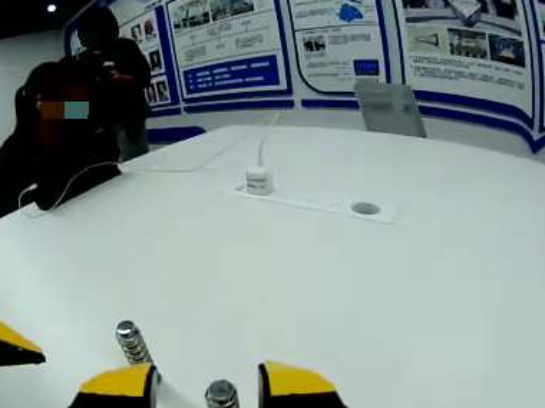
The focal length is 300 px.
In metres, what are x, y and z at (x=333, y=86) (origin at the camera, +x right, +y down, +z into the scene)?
(0.472, -0.849, 2.061)

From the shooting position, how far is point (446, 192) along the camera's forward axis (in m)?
0.46

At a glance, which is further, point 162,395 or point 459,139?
point 459,139

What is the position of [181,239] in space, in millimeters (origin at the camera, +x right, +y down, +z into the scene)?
(-114, 45, 366)

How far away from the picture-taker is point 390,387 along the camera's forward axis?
0.544ft

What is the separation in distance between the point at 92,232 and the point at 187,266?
0.20 m

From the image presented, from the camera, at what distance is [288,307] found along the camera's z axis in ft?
0.81

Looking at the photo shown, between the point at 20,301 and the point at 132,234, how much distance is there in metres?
0.18

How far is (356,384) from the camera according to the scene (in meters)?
0.17

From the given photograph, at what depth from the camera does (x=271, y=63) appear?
220.5cm

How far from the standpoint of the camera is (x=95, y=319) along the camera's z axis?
22.8 cm

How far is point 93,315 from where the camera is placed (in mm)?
233

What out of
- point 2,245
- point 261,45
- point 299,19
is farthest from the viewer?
point 261,45

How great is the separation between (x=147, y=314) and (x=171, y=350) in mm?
54

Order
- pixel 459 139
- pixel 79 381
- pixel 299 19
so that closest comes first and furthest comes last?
pixel 79 381 < pixel 459 139 < pixel 299 19

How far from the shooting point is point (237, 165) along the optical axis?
2.158 ft

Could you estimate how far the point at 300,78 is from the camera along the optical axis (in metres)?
2.15

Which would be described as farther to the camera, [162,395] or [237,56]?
[237,56]

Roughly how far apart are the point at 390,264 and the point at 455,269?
76 millimetres

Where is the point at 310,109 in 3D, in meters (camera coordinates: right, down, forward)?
(0.312, -0.723, 2.239)

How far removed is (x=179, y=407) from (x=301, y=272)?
17.4 centimetres

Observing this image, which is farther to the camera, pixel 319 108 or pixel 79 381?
pixel 319 108

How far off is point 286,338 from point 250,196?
0.29 metres
